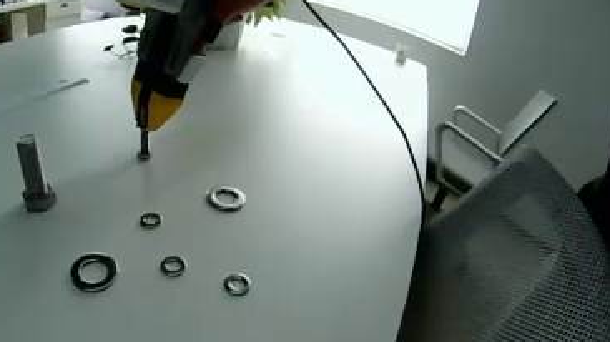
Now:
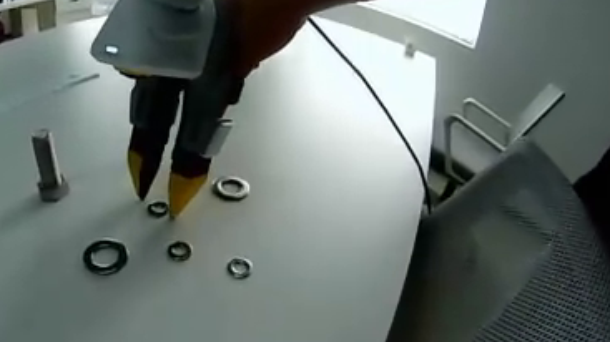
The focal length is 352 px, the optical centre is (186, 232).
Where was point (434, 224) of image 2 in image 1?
[433, 236]
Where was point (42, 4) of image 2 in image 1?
[32, 9]
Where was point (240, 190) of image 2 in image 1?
[235, 200]
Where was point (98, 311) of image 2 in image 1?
[88, 330]
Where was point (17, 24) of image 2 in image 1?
[6, 28]
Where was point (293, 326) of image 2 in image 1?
out of view
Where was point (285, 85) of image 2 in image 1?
[277, 92]
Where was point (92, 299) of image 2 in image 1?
[80, 316]
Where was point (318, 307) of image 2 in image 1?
[319, 324]
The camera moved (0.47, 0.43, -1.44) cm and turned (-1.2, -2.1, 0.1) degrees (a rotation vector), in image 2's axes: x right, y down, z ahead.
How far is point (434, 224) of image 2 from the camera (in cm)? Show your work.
Match in image 1: (433, 236)
Lens distortion: too large to triangulate
Depth by eye ≈ 30.3 cm
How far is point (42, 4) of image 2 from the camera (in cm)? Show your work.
Match in image 1: (32, 9)
Lens distortion: too large to triangulate
Depth by eye ≈ 238.5 cm
